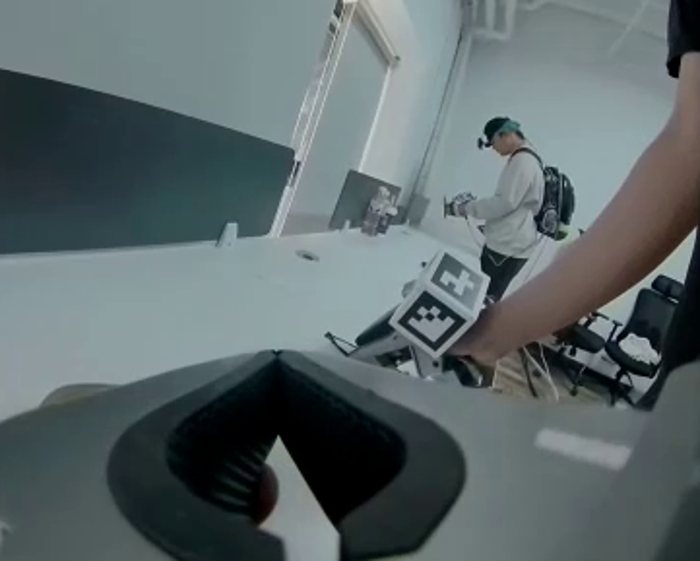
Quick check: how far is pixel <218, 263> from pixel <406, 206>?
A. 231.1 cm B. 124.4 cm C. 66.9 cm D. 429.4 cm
A
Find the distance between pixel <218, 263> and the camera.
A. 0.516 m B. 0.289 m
A
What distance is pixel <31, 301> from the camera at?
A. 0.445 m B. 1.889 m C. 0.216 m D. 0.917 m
C
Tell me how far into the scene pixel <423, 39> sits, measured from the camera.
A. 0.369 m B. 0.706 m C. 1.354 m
C
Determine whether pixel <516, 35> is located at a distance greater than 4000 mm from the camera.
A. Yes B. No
B
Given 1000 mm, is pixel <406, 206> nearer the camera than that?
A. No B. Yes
A
